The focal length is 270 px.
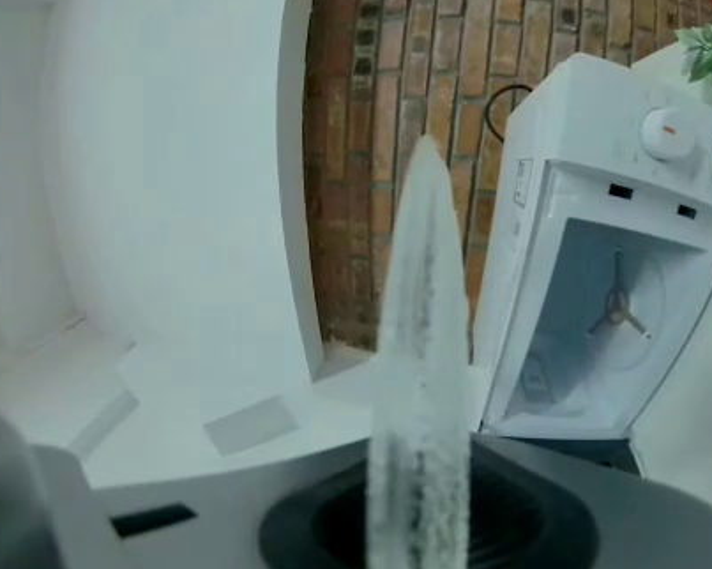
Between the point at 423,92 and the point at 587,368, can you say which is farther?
the point at 423,92

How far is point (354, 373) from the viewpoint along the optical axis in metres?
0.739

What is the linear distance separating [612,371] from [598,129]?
36.4 cm

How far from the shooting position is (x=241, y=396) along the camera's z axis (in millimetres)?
699

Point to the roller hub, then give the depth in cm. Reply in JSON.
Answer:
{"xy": [619, 315], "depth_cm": 27.3}

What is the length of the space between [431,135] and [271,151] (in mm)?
320

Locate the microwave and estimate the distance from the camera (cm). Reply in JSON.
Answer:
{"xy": [658, 161], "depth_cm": 10.2}

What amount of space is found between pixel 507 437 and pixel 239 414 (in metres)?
0.645

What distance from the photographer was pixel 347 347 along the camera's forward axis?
2.671 ft

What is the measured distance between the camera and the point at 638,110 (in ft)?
0.317

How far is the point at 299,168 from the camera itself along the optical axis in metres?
0.570

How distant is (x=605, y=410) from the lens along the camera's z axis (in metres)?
0.257

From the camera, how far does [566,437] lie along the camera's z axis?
0.845 feet

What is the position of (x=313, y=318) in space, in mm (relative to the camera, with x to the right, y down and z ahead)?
(-113, 89, 712)

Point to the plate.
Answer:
[423,379]

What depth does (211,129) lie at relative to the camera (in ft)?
1.732

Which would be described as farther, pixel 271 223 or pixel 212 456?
pixel 212 456

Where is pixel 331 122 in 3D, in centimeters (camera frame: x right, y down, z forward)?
(-7.1, -36.5, 57.6)

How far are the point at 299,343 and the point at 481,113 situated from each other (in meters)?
0.660

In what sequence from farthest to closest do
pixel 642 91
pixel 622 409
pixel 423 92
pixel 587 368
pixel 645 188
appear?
1. pixel 423 92
2. pixel 587 368
3. pixel 622 409
4. pixel 645 188
5. pixel 642 91
